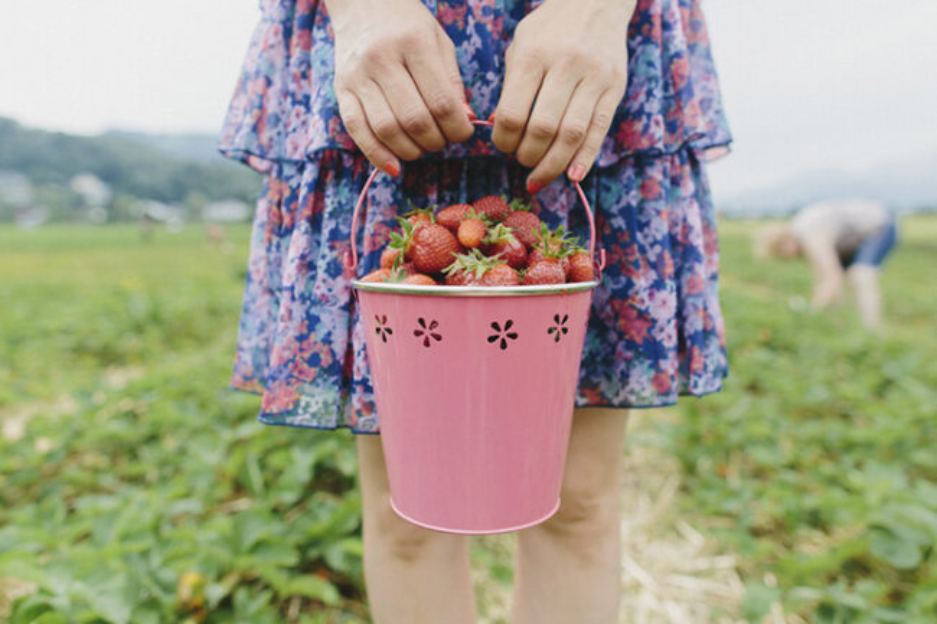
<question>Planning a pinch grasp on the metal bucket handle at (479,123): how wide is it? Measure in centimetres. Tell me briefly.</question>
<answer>Around 16.6 cm across.</answer>
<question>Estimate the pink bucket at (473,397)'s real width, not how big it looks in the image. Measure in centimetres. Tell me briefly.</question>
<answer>About 12.6 cm.</answer>
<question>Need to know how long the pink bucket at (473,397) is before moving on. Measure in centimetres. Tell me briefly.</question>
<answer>23.7 cm, roughly.</answer>
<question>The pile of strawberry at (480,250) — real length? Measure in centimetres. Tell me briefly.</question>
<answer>Approximately 13.1 cm.</answer>
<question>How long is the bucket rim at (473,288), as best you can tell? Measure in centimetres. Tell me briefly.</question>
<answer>Looks like 13.8 cm.</answer>
